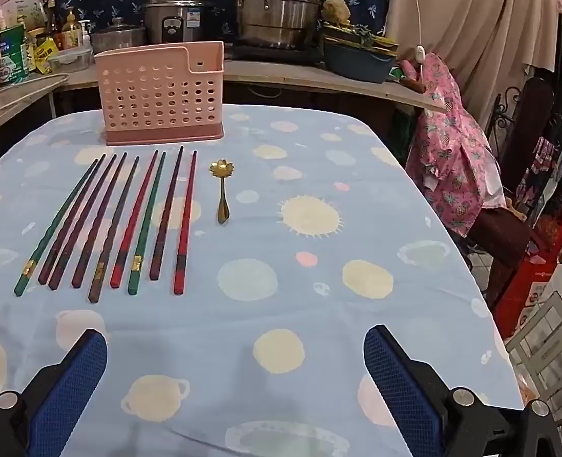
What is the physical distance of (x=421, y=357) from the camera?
0.212 meters

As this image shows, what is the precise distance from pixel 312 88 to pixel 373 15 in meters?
0.571

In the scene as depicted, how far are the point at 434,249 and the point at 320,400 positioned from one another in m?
0.210

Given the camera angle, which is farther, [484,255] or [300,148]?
[484,255]

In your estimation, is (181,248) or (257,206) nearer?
(181,248)

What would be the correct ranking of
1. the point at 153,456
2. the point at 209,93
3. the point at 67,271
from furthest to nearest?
the point at 209,93 → the point at 67,271 → the point at 153,456

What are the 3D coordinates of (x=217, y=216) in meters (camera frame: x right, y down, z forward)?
(-0.063, -0.012, 0.313)

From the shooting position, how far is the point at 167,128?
0.431 metres

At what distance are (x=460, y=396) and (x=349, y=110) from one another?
936mm

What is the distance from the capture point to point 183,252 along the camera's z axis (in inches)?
10.46

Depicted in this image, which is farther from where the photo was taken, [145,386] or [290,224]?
[290,224]

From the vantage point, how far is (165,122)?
42.5 cm

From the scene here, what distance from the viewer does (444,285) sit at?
0.273 m

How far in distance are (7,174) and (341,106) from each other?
33.61 inches

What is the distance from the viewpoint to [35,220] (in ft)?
0.908

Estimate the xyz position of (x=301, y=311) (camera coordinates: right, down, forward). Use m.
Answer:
(0.016, 0.062, 0.236)

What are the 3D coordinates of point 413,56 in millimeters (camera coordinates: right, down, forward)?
(566, -702, 1092)

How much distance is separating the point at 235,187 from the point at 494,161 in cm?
105.6

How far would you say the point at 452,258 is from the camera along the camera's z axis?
306mm

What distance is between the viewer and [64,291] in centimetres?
21.5

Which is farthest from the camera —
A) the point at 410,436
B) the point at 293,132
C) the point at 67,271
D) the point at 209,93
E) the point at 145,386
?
the point at 293,132

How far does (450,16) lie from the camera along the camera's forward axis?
3.146 feet

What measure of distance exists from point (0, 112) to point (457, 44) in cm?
155.0
